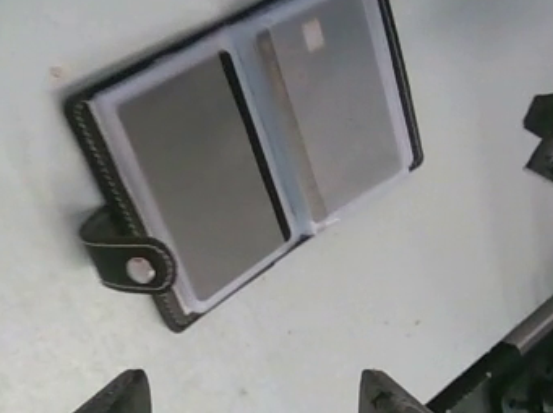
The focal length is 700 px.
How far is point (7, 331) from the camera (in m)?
0.253
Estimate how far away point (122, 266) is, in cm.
24.4
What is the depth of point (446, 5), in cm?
34.1
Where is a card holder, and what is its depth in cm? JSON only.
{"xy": [244, 133], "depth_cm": 27.8}
